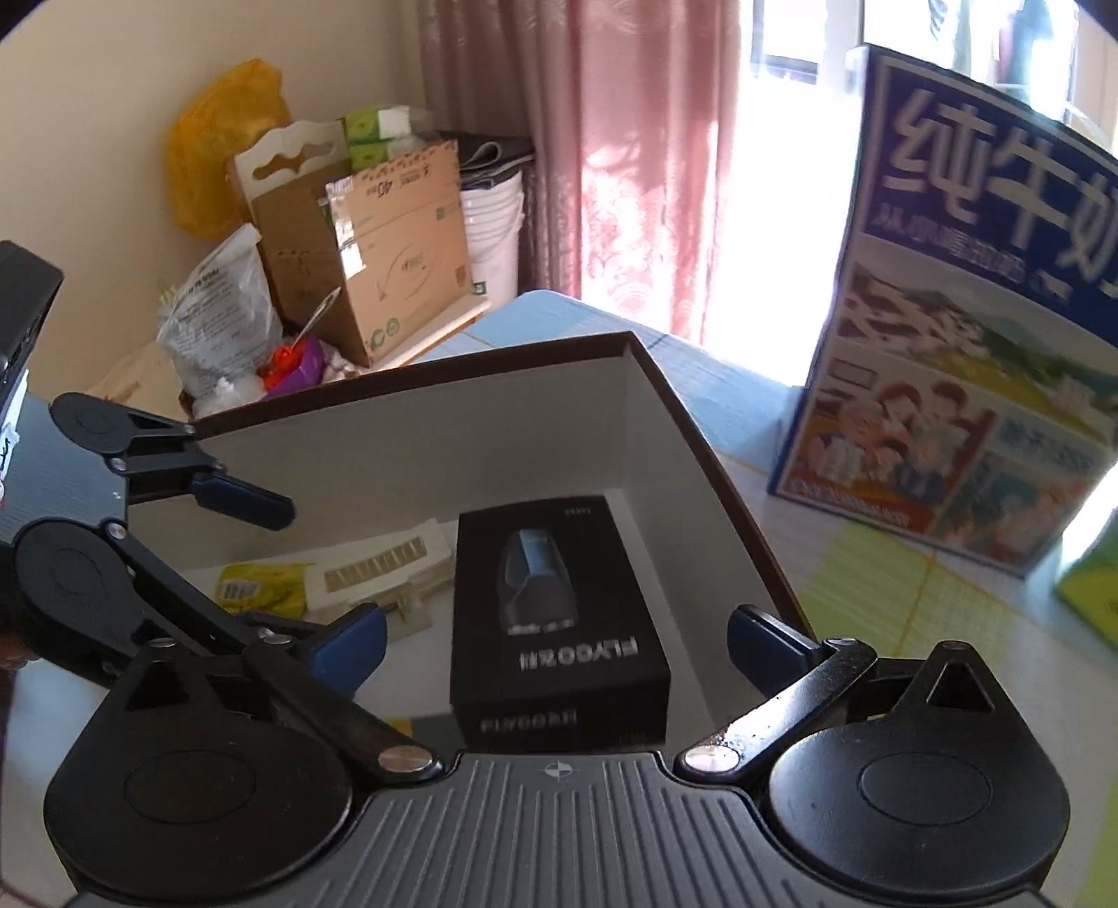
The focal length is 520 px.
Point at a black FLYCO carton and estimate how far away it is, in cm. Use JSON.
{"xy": [557, 657], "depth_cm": 18.2}
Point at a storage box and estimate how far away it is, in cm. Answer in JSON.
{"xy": [956, 414], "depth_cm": 22.1}
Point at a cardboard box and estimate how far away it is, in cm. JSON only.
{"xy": [382, 235], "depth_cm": 91.1}
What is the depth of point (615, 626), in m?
0.19
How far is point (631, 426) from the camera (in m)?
0.28
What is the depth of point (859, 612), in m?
0.27
